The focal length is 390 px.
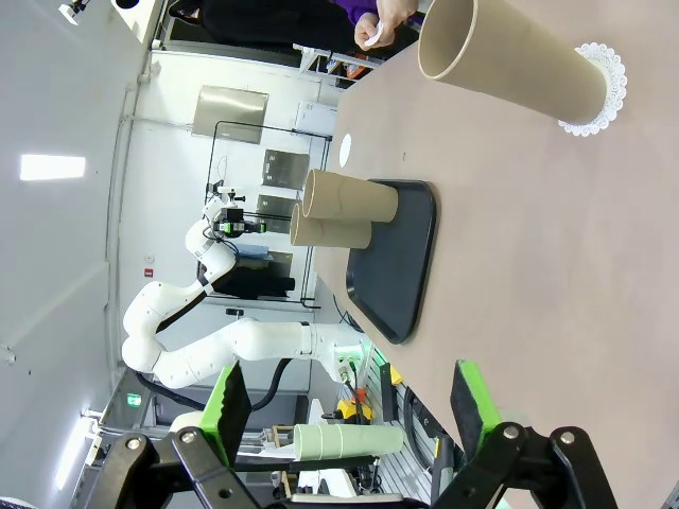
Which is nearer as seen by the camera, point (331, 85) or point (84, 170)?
point (84, 170)

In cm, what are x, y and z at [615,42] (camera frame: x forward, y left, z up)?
(23.9, -24.1, 19.7)

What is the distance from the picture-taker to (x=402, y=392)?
0.895 m

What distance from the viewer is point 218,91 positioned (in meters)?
3.904

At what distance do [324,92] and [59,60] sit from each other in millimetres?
2972

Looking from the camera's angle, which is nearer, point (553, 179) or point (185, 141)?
point (553, 179)

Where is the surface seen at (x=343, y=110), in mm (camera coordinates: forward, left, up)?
(1119, 6, 471)

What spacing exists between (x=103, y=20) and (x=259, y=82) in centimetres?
200.5

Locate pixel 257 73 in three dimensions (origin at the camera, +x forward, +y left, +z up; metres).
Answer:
(3.978, 1.008, 2.190)

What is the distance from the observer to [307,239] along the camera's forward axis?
73.8 centimetres

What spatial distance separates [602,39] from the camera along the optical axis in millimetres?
254

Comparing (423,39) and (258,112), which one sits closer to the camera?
(423,39)

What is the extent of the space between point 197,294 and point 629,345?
113.7cm

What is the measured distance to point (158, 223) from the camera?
4.018m

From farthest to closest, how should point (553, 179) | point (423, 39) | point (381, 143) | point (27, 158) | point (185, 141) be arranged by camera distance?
point (185, 141), point (27, 158), point (381, 143), point (553, 179), point (423, 39)

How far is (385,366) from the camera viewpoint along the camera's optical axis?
37.61 inches

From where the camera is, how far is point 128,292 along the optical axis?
13.382 feet

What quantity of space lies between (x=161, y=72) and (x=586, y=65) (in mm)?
4620

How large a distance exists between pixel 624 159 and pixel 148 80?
184.23 inches

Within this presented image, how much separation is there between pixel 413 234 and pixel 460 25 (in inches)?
14.33

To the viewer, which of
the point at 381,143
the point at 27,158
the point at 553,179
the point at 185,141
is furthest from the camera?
the point at 185,141

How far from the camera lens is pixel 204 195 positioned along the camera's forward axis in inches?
160.96

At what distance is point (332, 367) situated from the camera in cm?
112.2
